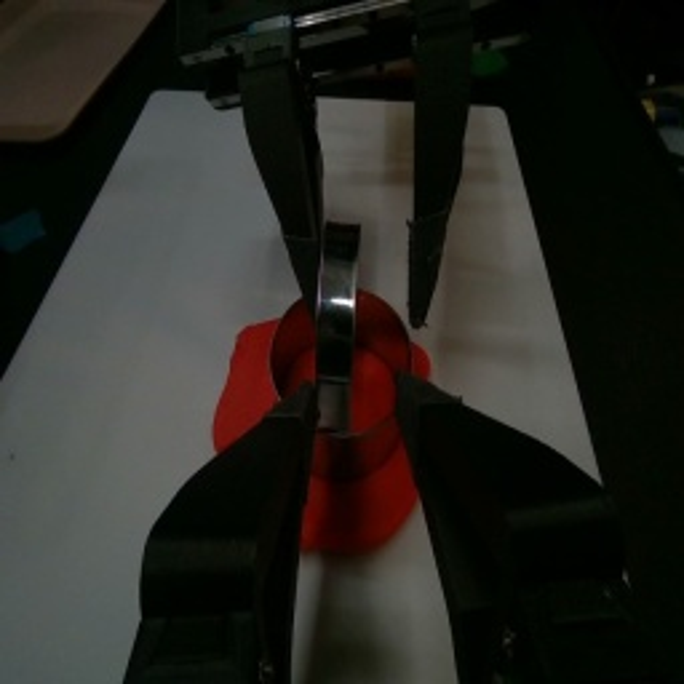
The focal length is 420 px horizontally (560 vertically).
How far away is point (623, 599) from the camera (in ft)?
0.23

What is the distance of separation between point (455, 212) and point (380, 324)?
84 millimetres

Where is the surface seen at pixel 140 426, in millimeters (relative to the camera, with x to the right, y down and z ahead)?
(-81, 23, 164)

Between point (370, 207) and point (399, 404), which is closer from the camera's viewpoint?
point (399, 404)

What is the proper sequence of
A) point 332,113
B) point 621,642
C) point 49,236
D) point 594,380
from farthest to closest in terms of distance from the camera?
1. point 332,113
2. point 49,236
3. point 594,380
4. point 621,642

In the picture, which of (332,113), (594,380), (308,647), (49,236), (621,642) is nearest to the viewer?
(621,642)

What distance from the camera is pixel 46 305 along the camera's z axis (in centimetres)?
19.3

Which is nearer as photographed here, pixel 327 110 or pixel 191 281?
pixel 191 281

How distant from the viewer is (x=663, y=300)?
0.617ft

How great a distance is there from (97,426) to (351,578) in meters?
0.11

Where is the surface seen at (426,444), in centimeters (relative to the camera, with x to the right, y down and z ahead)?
(2.2, 2.0, 11.2)

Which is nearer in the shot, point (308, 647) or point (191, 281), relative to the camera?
point (308, 647)

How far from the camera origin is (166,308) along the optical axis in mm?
191

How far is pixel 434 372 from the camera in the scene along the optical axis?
0.566 ft

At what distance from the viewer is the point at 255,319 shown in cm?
18.7

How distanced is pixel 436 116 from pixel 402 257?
69mm

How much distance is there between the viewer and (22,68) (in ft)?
0.94

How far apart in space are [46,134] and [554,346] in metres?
0.30

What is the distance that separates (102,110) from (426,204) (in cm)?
23.1

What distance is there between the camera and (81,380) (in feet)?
0.57

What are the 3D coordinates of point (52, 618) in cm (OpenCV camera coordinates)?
(-9.5, 6.6, 13.4)

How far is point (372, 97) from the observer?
0.27m

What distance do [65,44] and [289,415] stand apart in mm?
315
